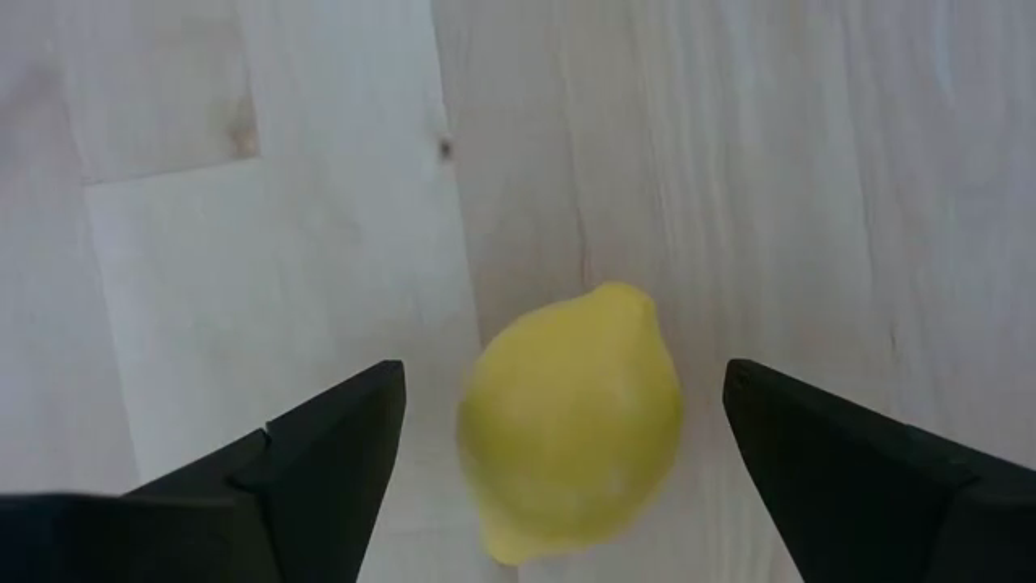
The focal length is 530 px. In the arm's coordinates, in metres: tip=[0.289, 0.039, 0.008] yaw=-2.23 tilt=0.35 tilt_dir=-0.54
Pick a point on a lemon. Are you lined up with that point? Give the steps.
Lemon: at (570, 417)
Where the gripper would land: (570, 388)
Error right in the picture ≈ 0.000 m
Error up in the picture ≈ -0.001 m
Picture right, in the arm's axes = (cos(yaw), sin(yaw)) = (cos(-2.23), sin(-2.23)) = (-0.612, -0.790)
Picture up, in the arm's axes = (-sin(yaw), cos(yaw)) = (0.790, -0.612)
Move = error right * picture right + error up * picture up = 0.000 * (-0.612, -0.790) + (-0.001) * (0.790, -0.612) = (-0.001, 0.001) m
Target = tip + move = (0.289, 0.039) + (-0.001, 0.001) = (0.288, 0.040) m
Distance to move = sqrt((-0.001)^2 + 0.001^2) = 0.001 m
Lined up (within 0.02 m)? 0.001 < 0.02, so yes
